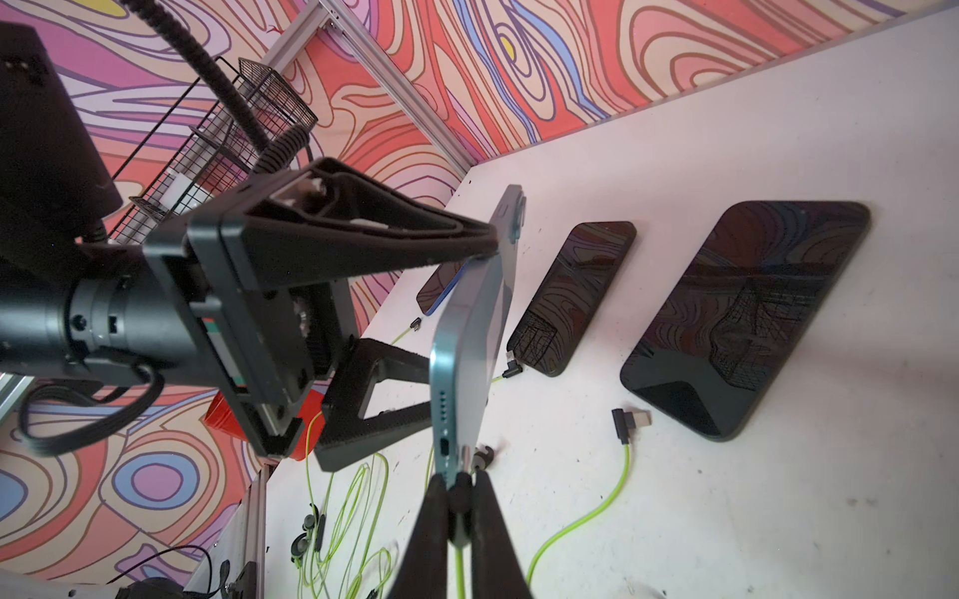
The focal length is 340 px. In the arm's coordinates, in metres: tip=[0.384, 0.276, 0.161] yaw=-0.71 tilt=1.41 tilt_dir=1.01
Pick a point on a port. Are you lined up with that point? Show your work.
Port: pixel (443, 445)
Going straight down, the gripper lands at: (465, 490)
Error right in the picture ≈ 0.004 m
Error up in the picture ≈ 0.006 m
Picture right, in the arm's axes = (cos(yaw), sin(yaw)) = (cos(-0.71), sin(-0.71)) = (0.758, -0.652)
Picture up, in the arm's axes = (-sin(yaw), cos(yaw)) = (0.652, 0.758)
Move = error right × picture right + error up × picture up = 0.004 × (0.758, -0.652) + 0.006 × (0.652, 0.758) = (0.007, 0.002) m
New position = tip + move = (0.384, 0.276) + (0.007, 0.002) = (0.391, 0.278) m
Length of the move = √(0.007² + 0.002²) = 0.007 m
Lined up (within 0.02 m)? 0.007 < 0.02, so yes
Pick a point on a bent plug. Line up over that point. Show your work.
Bent plug: pixel (511, 368)
Going straight down, the gripper lands at: (465, 490)
Error right in the picture ≈ -0.063 m (measured parallel to the ground, though from here the point appears right of the landing spot)
Error up in the picture ≈ 0.165 m
Picture right, in the arm's axes = (cos(yaw), sin(yaw)) = (cos(-0.71), sin(-0.71)) = (0.758, -0.652)
Picture up, in the arm's axes = (-sin(yaw), cos(yaw)) = (0.652, 0.758)
Move = error right × picture right + error up × picture up = -0.063 × (0.758, -0.652) + 0.165 × (0.652, 0.758) = (0.060, 0.166) m
New position = tip + move = (0.384, 0.276) + (0.060, 0.166) = (0.444, 0.442) m
Length of the move = √(0.060² + 0.166²) = 0.177 m
Lined up before the move (within 0.02 m)? 0.177 ≥ 0.02, so no
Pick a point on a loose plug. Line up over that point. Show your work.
Loose plug: pixel (625, 422)
Going straight down, the gripper lands at: (465, 490)
Error right in the picture ≈ 0.017 m
Error up in the picture ≈ 0.080 m
Picture right, in the arm's axes = (cos(yaw), sin(yaw)) = (cos(-0.71), sin(-0.71)) = (0.758, -0.652)
Picture up, in the arm's axes = (-sin(yaw), cos(yaw)) = (0.652, 0.758)
Move = error right × picture right + error up × picture up = 0.017 × (0.758, -0.652) + 0.080 × (0.652, 0.758) = (0.065, 0.050) m
New position = tip + move = (0.384, 0.276) + (0.065, 0.050) = (0.449, 0.326) m
Length of the move = √(0.065² + 0.050²) = 0.082 m
Lined up before the move (within 0.02 m)? 0.082 ≥ 0.02, so no
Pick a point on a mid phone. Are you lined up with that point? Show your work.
Mid phone: pixel (576, 295)
Going straight down, the gripper lands at: (465, 490)
Error right in the picture ≈ 0.017 m
Error up in the picture ≈ 0.198 m
Picture right, in the arm's axes = (cos(yaw), sin(yaw)) = (cos(-0.71), sin(-0.71)) = (0.758, -0.652)
Picture up, in the arm's axes = (-sin(yaw), cos(yaw)) = (0.652, 0.758)
Move = error right × picture right + error up × picture up = 0.017 × (0.758, -0.652) + 0.198 × (0.652, 0.758) = (0.142, 0.139) m
New position = tip + move = (0.384, 0.276) + (0.142, 0.139) = (0.526, 0.415) m
Length of the move = √(0.142² + 0.139²) = 0.199 m
Lined up (within 0.02 m)? 0.199 ≥ 0.02, so no
